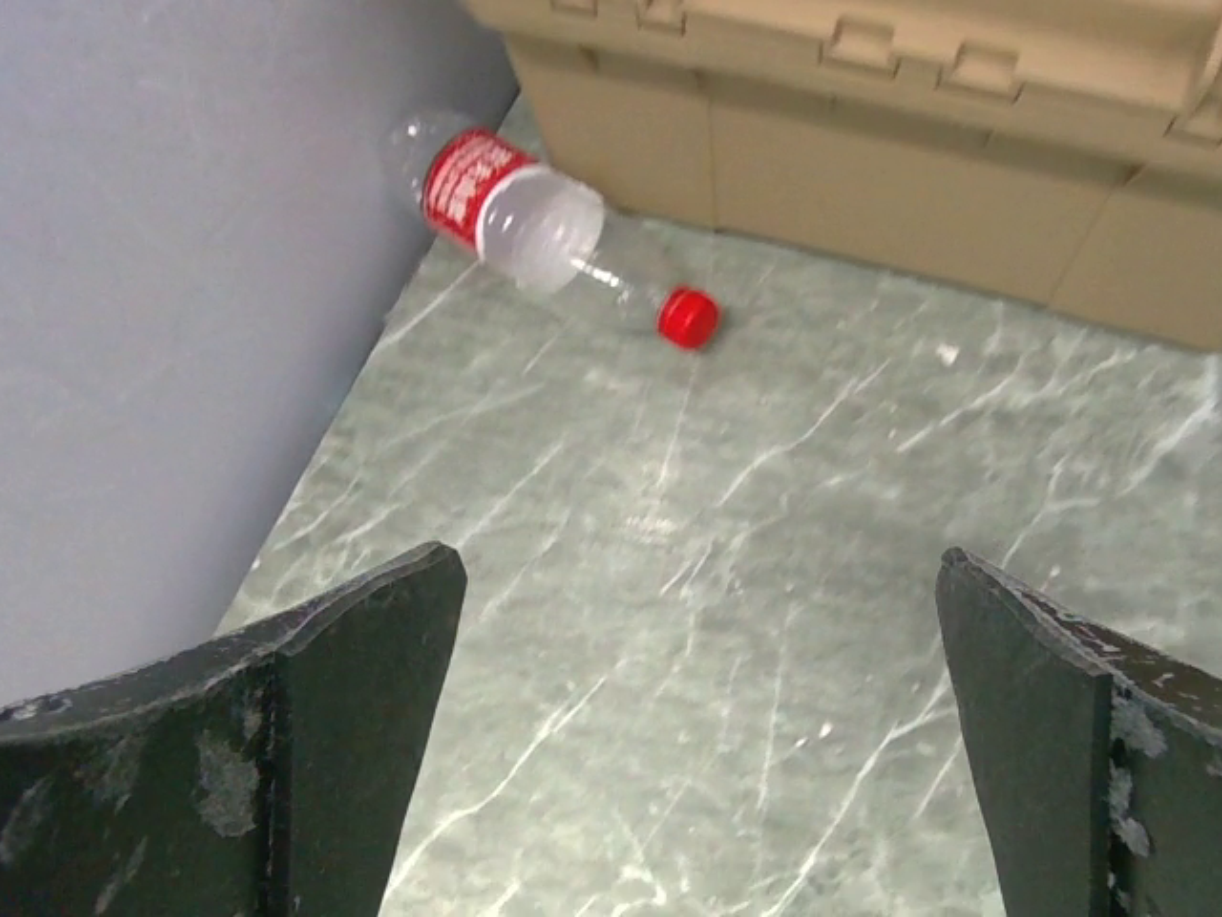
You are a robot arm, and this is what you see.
| the bottle at pixel column 516, row 211 span across | 69 mm |
| closest between the bottle at pixel column 516, row 211 and the tan toolbox at pixel column 1117, row 161 | The tan toolbox |
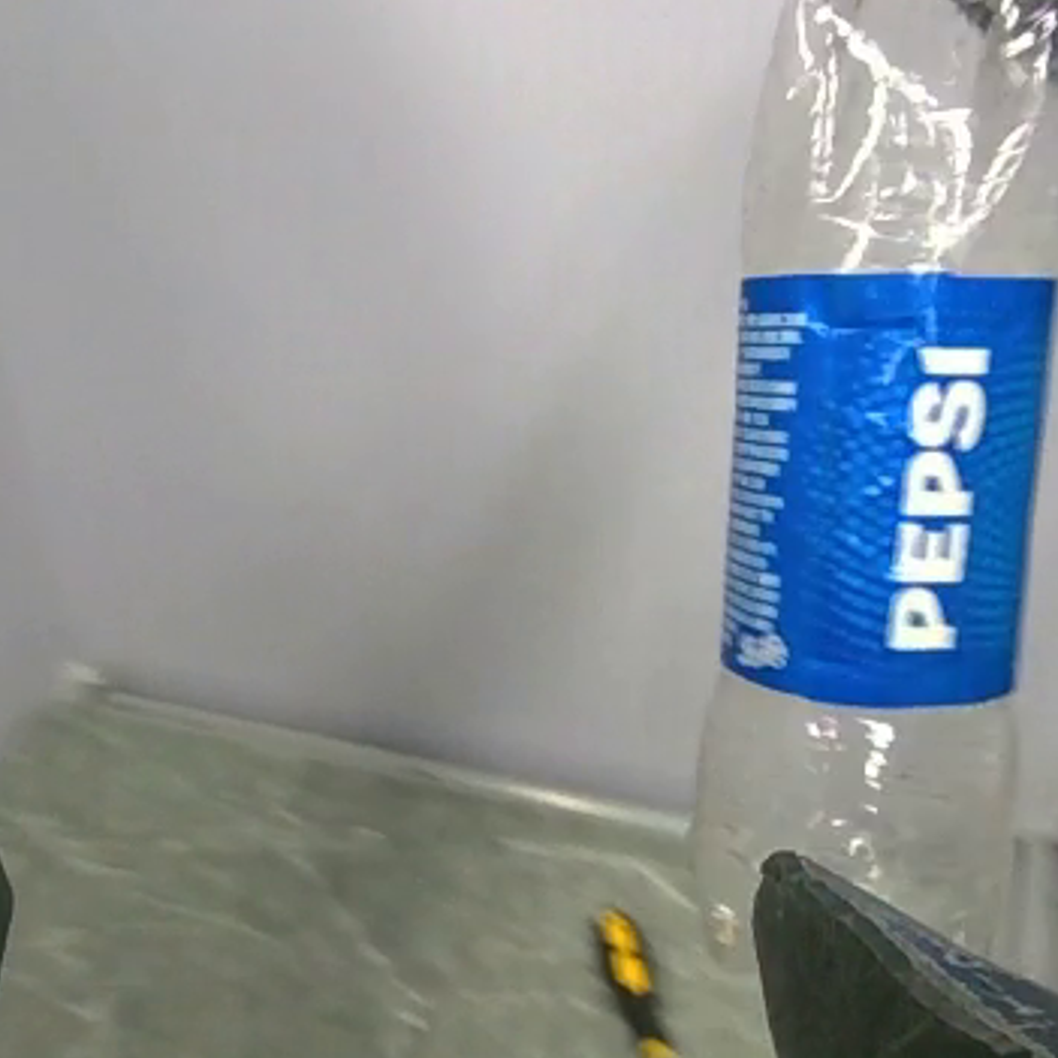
| the blue label at pixel column 887, row 375 span across | 53 mm |
